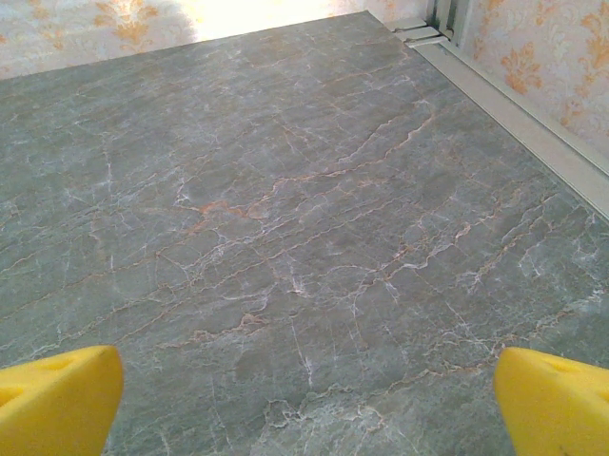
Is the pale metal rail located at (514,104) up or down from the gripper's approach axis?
up
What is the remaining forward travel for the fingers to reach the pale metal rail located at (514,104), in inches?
9.8 in
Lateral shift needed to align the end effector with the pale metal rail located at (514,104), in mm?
170 mm right
